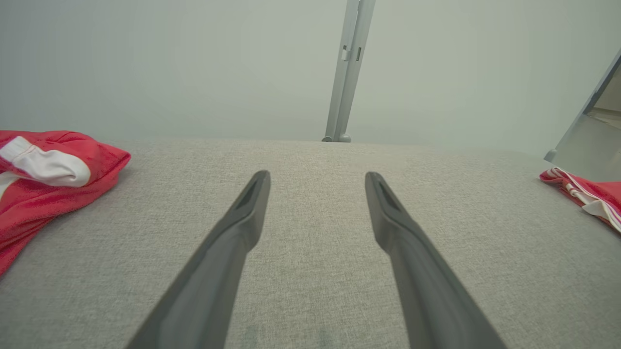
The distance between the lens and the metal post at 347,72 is 26.2 in.
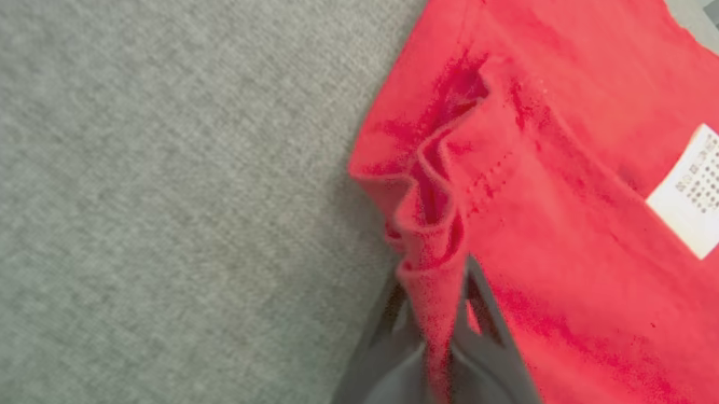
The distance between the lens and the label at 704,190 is 5.5 in.
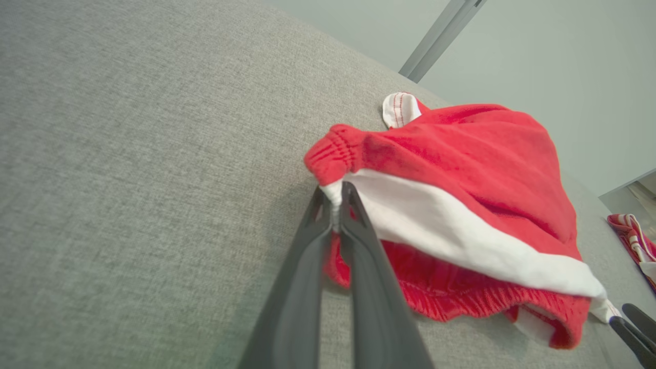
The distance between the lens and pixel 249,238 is 4.3 in.
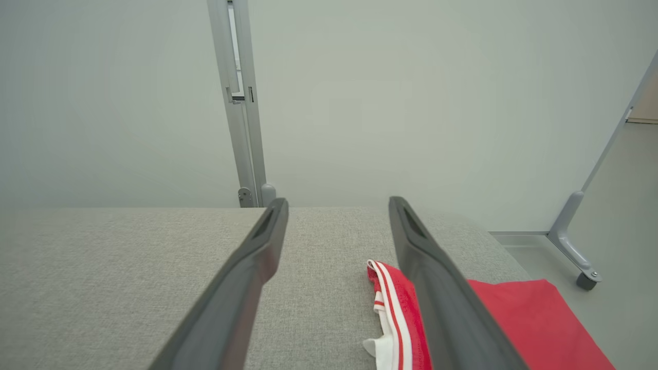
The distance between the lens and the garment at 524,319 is 8.8 in.
